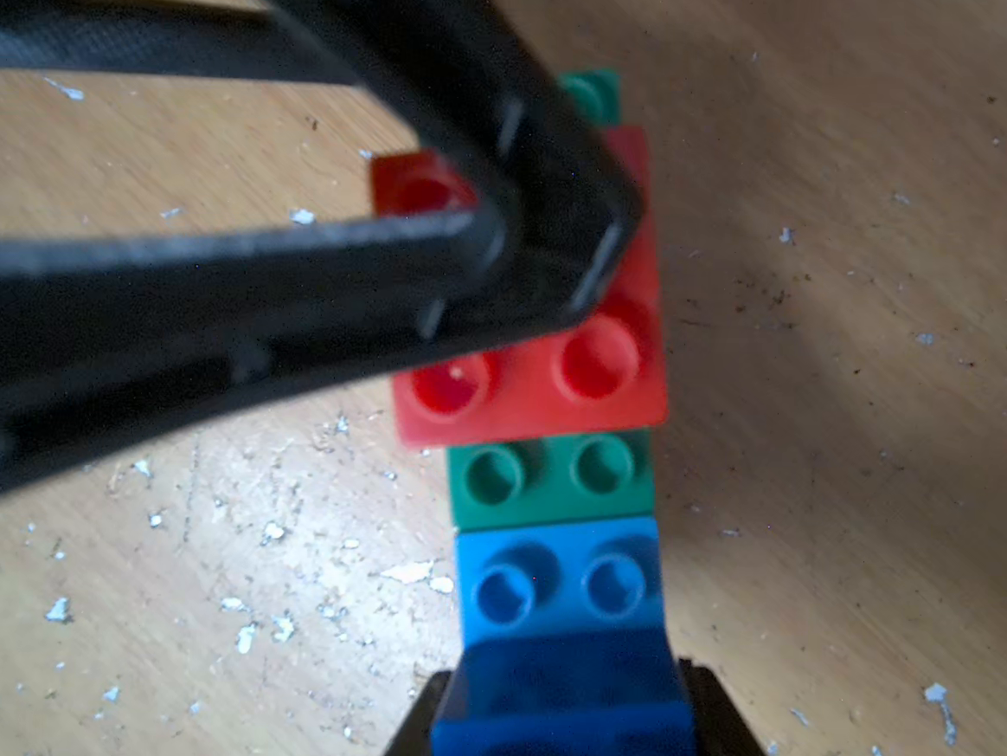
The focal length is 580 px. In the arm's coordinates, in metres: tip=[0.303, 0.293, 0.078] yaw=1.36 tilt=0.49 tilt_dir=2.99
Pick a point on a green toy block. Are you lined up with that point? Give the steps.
Green toy block: at (576, 477)
Going straight down, the gripper lands at: (554, 704)
Gap right in the picture ≈ 0.004 m
Gap up in the picture ≈ 0.036 m
Picture right, in the arm's axes = (cos(yaw), sin(yaw)) = (cos(1.36), sin(1.36)) = (0.209, 0.978)
Picture up, in the arm's axes = (-sin(yaw), cos(yaw)) = (-0.978, 0.209)
Move = gap right × picture right + gap up × picture up = 0.004 × (0.209, 0.978) + 0.036 × (-0.978, 0.209) = (-0.034, 0.011) m
Goal = tip + move = (0.303, 0.293) + (-0.034, 0.011) = (0.269, 0.304) m
Distance to move = √((-0.034)² + 0.011²) = 0.036 m
Lined up (within 0.02 m)? 0.036 ≥ 0.02, so no
